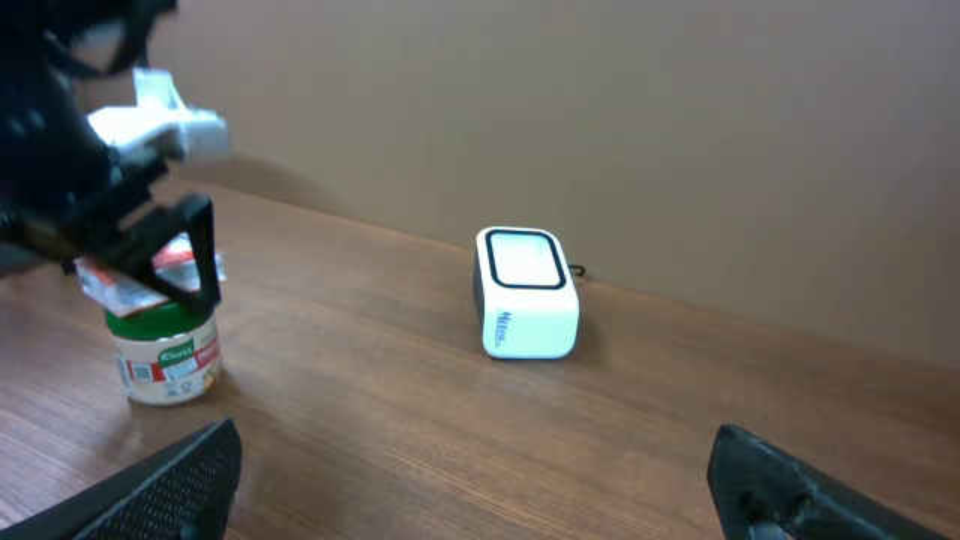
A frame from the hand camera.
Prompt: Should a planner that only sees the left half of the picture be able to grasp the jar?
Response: yes

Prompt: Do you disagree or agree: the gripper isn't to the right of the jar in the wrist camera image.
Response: disagree

